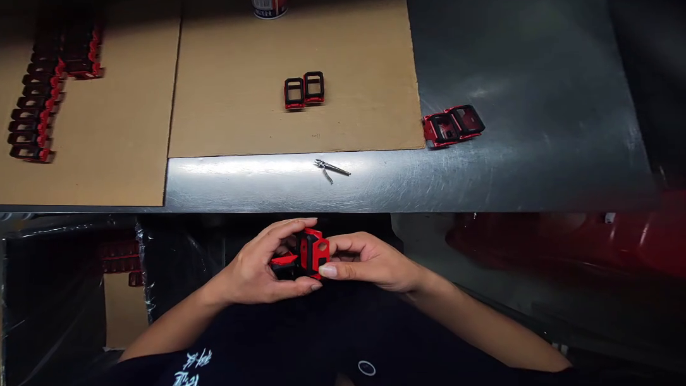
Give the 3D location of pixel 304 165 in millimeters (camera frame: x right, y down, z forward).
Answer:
(-58, -59, 316)

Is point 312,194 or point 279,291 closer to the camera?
point 279,291

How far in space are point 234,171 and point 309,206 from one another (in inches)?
5.59

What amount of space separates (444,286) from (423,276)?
1.36 inches

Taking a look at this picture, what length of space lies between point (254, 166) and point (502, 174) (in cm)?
36.6

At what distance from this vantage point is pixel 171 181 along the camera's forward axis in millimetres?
263

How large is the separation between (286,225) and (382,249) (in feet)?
0.348

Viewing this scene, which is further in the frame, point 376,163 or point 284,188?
point 376,163

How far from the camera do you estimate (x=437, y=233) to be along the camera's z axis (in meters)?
1.305

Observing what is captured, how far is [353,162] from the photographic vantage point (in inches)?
13.17

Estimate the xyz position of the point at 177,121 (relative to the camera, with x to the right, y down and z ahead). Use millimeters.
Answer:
(-274, -165, 270)

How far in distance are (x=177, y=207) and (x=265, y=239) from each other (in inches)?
7.85

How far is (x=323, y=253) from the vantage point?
0.216m

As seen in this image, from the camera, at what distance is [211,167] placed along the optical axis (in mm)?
281

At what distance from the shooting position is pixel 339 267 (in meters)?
0.211

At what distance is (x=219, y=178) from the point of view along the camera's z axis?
11.11 inches

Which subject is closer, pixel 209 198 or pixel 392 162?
pixel 209 198

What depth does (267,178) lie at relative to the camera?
0.300 meters

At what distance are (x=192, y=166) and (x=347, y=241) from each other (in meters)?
0.279

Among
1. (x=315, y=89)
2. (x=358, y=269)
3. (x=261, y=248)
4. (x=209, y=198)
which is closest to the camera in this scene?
(x=261, y=248)

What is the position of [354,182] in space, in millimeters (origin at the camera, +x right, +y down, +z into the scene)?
(15, -21, 333)

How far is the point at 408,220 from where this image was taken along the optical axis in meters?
1.288

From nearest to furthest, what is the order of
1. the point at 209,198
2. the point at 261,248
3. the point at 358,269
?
1. the point at 261,248
2. the point at 358,269
3. the point at 209,198
